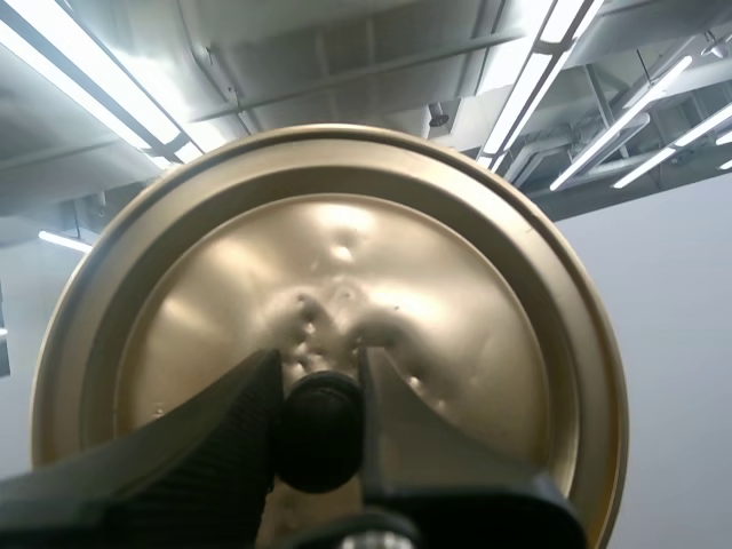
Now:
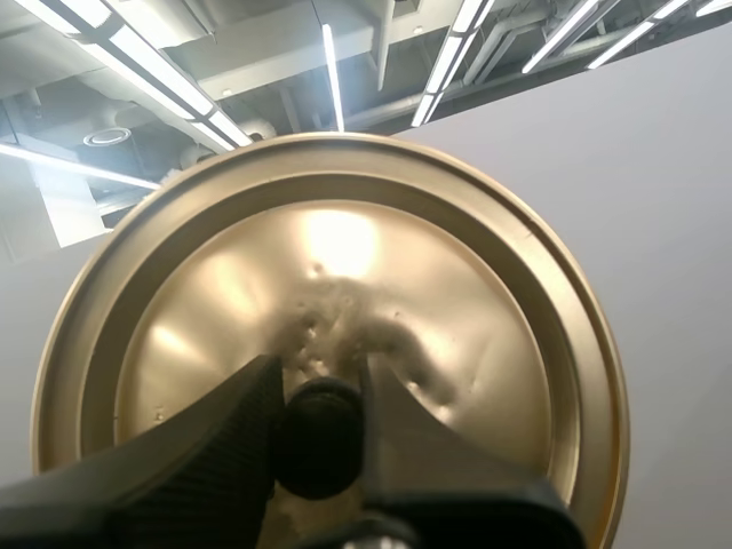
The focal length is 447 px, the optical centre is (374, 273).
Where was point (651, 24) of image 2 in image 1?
[672, 150]
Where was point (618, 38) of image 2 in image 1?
[641, 161]
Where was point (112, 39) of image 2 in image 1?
[177, 153]
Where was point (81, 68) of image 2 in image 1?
[146, 175]
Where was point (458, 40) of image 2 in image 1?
[488, 160]
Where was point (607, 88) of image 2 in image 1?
[642, 219]
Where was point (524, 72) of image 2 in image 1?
[552, 189]
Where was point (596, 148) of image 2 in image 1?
[635, 275]
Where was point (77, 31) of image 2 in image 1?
[149, 146]
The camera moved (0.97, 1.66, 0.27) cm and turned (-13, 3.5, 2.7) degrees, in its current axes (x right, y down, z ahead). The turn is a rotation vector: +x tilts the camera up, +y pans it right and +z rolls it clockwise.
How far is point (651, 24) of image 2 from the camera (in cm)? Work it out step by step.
In image 1: (672, 150)
Lens distortion: small
Without the rotation = (672, 150) rotated by (13, -3.5, -2.7) degrees = (651, 24)
Parallax in x = 651 - 651 = 0 px, too small to triangulate
Depth ≈ 433.2 cm
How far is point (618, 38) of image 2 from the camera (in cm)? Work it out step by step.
In image 1: (641, 161)
Lens distortion: small
Without the rotation = (641, 161) rotated by (13, -3.5, -2.7) degrees = (619, 38)
Parallax in x = 619 - 618 = 1 px, too small to triangulate
Depth ≈ 467.5 cm
